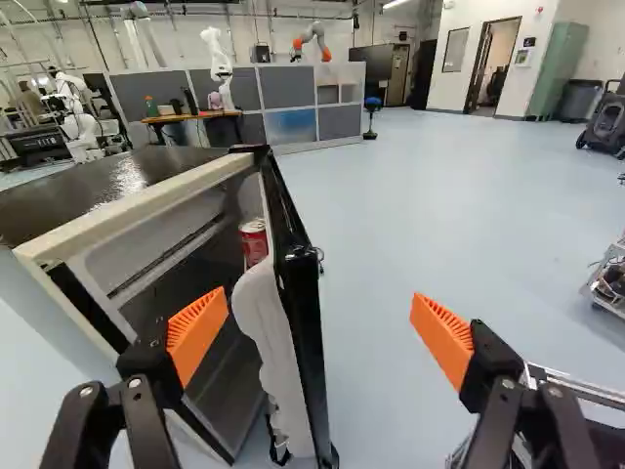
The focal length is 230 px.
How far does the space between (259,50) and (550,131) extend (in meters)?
5.735

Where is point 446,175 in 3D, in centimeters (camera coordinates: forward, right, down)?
(275.5, 146.9, -81.4)

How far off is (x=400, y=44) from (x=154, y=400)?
10854 millimetres

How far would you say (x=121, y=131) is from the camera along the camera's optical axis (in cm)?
248.1

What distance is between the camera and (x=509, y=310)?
3.723 feet

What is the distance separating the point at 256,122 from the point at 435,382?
147.97 inches

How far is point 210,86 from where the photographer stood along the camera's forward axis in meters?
2.970

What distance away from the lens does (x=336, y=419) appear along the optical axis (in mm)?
773

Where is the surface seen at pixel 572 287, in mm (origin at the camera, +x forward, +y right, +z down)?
(1231, 1354, 236)

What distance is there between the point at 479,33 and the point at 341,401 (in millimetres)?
8842

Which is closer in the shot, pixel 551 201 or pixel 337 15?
pixel 551 201

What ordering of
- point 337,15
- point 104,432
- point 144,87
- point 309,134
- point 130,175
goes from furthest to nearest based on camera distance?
point 337,15, point 309,134, point 144,87, point 130,175, point 104,432

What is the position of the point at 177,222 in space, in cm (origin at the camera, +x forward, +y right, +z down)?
(48.4, -30.3, -4.5)

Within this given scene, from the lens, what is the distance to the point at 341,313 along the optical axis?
3.789ft

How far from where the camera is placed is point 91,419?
0.288 ft

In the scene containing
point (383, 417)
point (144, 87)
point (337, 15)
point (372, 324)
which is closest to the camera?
point (383, 417)

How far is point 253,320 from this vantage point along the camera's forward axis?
33.1 cm

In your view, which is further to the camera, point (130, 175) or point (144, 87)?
point (144, 87)

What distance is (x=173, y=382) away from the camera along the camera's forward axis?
0.114 meters

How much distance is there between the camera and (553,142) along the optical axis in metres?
3.900

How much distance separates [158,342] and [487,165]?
3.769 meters

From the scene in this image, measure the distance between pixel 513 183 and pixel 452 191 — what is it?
746mm
